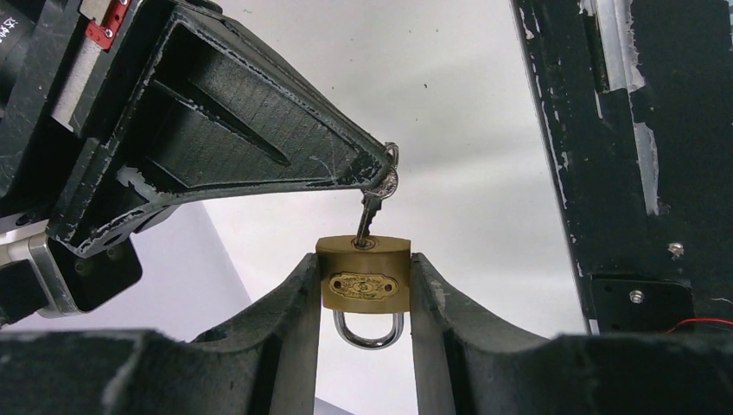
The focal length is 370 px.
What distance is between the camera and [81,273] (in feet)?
0.559

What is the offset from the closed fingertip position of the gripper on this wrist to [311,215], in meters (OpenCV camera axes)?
(-0.090, -0.008, 0.419)

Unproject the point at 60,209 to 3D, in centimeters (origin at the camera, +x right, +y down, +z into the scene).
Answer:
(-11.1, 0.0, 13.2)

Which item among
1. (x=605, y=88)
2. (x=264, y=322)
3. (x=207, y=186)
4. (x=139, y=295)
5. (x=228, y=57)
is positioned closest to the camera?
(x=264, y=322)

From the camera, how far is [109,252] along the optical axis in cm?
18.7

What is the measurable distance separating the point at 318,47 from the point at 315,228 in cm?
26.5

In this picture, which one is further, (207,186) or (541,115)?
(541,115)

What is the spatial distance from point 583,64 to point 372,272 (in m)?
0.243

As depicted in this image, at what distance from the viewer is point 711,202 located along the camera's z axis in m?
0.259

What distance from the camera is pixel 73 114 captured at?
0.110m

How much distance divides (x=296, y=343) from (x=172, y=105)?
9.6 centimetres

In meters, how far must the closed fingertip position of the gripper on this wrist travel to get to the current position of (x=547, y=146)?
0.233

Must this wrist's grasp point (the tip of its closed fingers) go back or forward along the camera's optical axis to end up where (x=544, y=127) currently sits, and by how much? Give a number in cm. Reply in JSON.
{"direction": "forward", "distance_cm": 15.9}

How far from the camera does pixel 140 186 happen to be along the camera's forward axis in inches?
5.19

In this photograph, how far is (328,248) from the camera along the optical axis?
0.461 feet

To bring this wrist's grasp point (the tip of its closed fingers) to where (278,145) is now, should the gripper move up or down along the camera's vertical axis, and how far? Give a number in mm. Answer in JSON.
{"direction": "up", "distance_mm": 40}

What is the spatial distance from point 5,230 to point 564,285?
0.394 m

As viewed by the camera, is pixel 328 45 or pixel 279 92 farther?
pixel 328 45

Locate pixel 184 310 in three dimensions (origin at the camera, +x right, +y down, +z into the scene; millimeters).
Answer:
(-394, 215, 780)

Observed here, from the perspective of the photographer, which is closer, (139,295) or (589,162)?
(589,162)

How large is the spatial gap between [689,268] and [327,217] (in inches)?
15.97

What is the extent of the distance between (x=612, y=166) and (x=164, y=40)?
30.6 centimetres

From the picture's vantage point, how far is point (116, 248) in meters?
0.190

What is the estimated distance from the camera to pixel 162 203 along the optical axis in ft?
0.435

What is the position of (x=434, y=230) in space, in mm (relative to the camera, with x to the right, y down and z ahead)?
(71, 25, 430)

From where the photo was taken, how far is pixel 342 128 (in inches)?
4.90

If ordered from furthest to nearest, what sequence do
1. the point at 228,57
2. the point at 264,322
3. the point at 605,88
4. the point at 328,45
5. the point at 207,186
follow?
the point at 328,45 → the point at 605,88 → the point at 207,186 → the point at 228,57 → the point at 264,322
